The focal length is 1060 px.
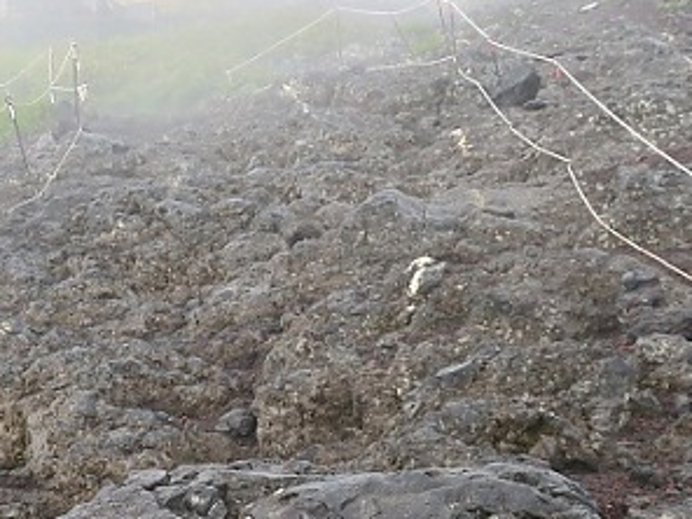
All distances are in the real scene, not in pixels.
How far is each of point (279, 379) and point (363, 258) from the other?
1950 mm

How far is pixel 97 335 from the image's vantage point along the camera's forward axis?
8146 mm

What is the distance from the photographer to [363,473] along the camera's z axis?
214 inches

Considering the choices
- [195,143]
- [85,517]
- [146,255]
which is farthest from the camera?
[195,143]

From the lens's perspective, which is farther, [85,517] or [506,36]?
[506,36]

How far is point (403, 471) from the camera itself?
5.50 meters

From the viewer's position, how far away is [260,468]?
557 centimetres

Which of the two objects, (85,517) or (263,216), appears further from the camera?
(263,216)

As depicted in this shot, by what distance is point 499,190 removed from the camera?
405 inches

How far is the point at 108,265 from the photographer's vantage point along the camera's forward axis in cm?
949

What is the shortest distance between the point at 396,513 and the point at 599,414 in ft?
6.91

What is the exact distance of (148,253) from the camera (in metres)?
9.61

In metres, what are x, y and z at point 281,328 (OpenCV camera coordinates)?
(-0.49, 0.52, 8.16)

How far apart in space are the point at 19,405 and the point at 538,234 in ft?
14.3

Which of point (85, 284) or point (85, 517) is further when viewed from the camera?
point (85, 284)

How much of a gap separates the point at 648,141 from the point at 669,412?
14.6ft

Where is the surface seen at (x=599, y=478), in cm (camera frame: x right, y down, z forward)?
(134, 119, 602)

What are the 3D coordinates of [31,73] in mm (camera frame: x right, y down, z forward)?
(-7737, -4622, 26040)

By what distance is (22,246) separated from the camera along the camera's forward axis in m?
10.0

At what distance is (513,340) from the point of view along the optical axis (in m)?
7.47

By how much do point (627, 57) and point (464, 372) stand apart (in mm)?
7775

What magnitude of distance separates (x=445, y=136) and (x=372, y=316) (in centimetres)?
482

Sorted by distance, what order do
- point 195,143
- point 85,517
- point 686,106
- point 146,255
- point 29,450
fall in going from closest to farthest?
point 85,517 → point 29,450 → point 146,255 → point 686,106 → point 195,143
